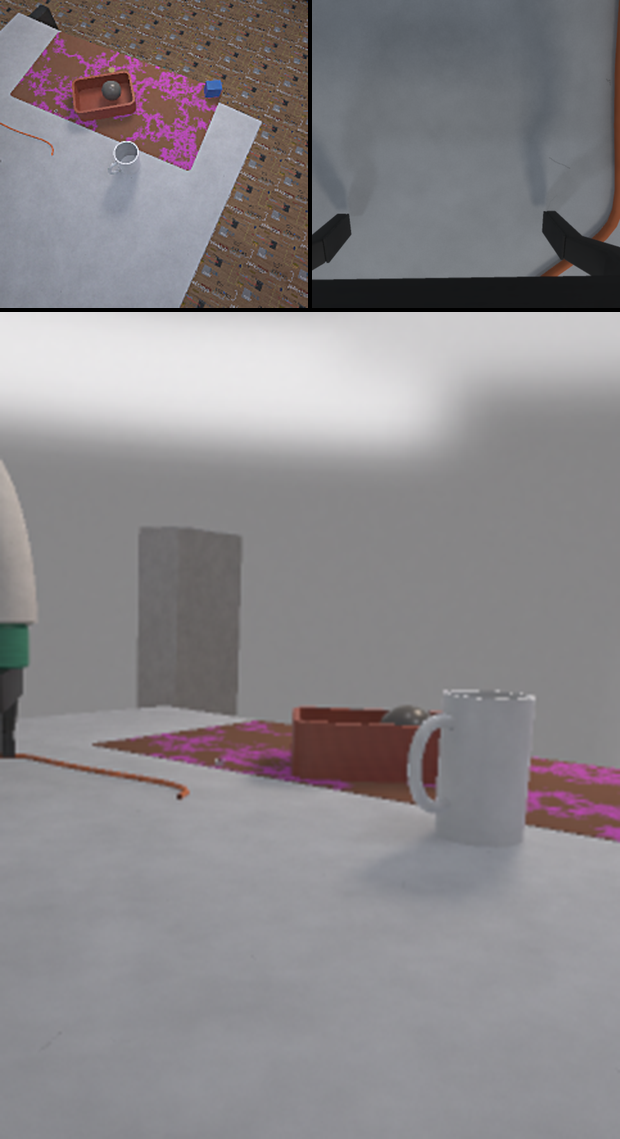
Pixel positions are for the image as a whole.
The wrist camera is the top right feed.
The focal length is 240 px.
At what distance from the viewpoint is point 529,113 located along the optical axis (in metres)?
0.133

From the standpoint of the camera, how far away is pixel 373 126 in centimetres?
13.0

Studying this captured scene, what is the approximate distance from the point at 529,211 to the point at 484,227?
1.11 inches

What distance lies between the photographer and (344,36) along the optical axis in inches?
4.71

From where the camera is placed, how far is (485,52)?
0.409ft

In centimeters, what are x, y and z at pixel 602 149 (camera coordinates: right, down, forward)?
(7.7, -0.2, 14.0)

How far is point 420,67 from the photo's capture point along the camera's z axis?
0.125 m

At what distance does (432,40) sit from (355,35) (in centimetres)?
3.9

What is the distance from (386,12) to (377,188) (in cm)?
9.4

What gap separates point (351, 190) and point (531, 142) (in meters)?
0.107

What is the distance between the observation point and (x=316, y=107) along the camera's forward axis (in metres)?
0.127

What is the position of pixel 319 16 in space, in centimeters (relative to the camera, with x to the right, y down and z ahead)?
(-7.3, -6.8, 11.7)

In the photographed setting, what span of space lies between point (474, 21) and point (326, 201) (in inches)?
5.09

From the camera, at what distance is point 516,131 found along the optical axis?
0.443 feet

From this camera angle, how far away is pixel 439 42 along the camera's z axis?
0.122m

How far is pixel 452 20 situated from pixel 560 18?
54mm

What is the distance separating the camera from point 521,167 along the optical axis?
14.0 cm

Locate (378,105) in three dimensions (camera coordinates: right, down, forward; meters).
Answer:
(-0.047, -0.026, 0.128)
